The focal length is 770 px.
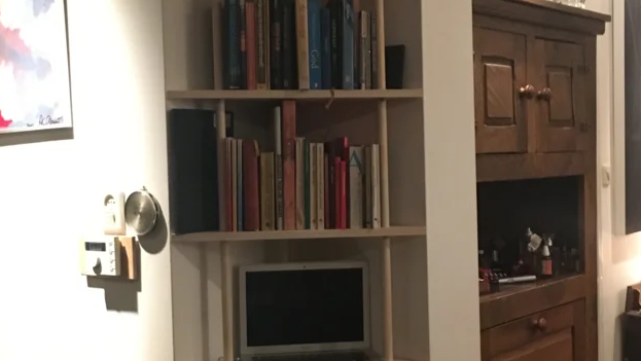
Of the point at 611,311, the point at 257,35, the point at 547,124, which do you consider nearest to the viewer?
the point at 257,35

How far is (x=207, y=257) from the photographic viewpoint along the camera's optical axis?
1904mm

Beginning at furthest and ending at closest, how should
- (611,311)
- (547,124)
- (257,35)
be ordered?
1. (611,311)
2. (547,124)
3. (257,35)

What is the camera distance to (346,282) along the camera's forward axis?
6.40 feet

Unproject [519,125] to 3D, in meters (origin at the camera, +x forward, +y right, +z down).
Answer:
(2.39, 0.61, -0.17)

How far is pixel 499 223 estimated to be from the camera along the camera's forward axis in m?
2.88

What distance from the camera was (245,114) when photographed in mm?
1994

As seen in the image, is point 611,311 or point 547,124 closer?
point 547,124

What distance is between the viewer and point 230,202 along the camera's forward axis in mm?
1846

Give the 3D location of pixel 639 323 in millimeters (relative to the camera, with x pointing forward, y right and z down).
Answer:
(3124, 1282, 575)

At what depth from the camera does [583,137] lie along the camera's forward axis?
8.91 feet

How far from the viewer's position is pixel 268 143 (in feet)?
6.64

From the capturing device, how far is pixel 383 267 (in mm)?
1946

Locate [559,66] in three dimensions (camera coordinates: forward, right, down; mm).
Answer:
(2619, 802, -383)

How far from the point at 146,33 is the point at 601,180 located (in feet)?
6.46

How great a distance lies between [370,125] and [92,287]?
0.84 m

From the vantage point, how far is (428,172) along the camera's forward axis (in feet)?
6.42

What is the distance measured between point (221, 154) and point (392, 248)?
1.70 feet

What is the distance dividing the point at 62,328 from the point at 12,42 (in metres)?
0.80

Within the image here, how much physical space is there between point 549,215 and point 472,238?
0.91 m

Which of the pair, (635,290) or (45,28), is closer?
(45,28)

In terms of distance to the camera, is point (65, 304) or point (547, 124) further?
point (547, 124)

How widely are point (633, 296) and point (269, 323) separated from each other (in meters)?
1.92
